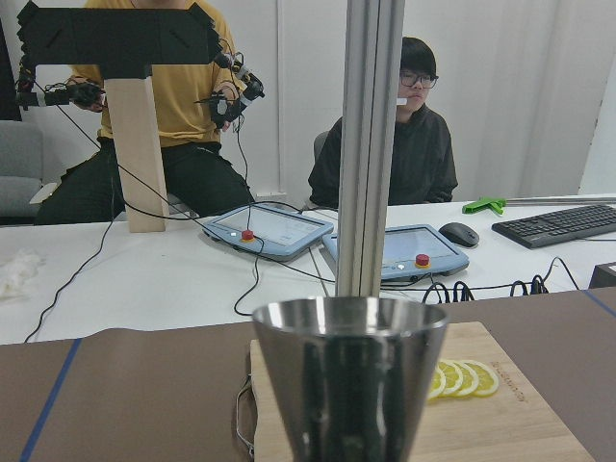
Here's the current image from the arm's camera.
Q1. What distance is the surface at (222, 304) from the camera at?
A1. 89.7 centimetres.

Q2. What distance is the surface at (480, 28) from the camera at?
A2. 248.0 centimetres.

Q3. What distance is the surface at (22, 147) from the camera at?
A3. 197.7 centimetres.

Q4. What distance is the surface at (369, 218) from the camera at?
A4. 60.1 centimetres.

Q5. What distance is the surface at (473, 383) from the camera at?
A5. 51.9 centimetres.

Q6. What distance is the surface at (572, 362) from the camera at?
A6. 59.2 centimetres.

